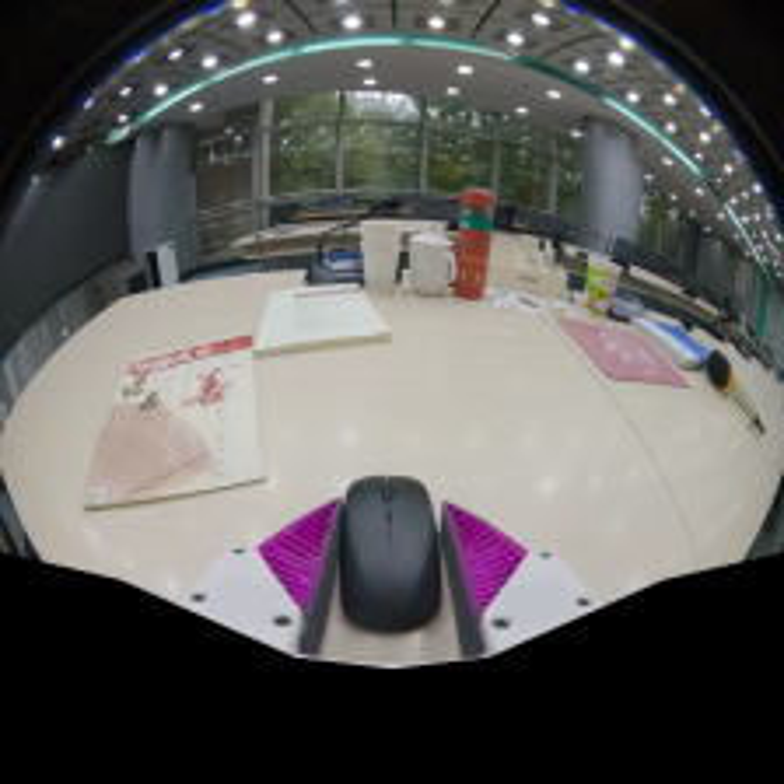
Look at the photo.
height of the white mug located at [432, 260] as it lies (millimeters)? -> 110mm
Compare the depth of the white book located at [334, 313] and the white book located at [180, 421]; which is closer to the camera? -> the white book located at [180, 421]
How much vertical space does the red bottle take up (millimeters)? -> 204mm
